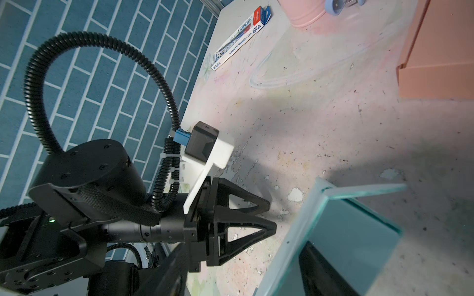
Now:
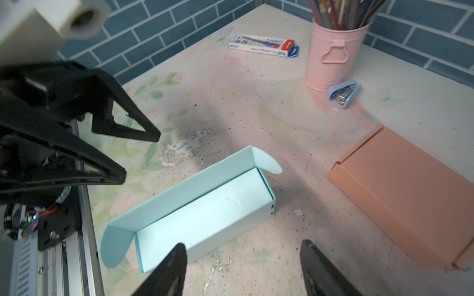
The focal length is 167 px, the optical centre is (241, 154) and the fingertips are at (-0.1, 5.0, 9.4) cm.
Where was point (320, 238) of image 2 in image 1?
[457, 192]
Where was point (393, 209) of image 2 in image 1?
out of view
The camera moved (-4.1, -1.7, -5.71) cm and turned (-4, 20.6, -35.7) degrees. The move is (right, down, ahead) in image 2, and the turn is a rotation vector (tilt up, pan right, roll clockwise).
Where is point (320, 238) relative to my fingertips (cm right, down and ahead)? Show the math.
Same point in image 1: (457, 192)
Lens distortion: small, but non-square pixels can throw off triangulation
Depth ≈ 24.1 cm
Right of the camera ≈ 11.3 cm
Down from the camera ≈ 11.3 cm
From the fingertips = (right, down, depth) - fingertips = (11.3, 11.3, 24.1) - (-0.1, 5.0, 9.4) = (11.4, 6.3, 14.7) cm
Between the fingers? no
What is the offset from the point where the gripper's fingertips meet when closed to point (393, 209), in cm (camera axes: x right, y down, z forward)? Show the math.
Same point in image 1: out of view, so can't triangulate
Depth ≈ 20.7 cm
Right of the camera ≈ 18.8 cm
Down from the camera ≈ 6.3 cm
From the fingertips = (right, down, depth) - fingertips = (18.8, 6.3, 20.7) - (-0.1, 5.0, 9.4) = (18.9, 1.3, 11.3) cm
Between the fingers? no
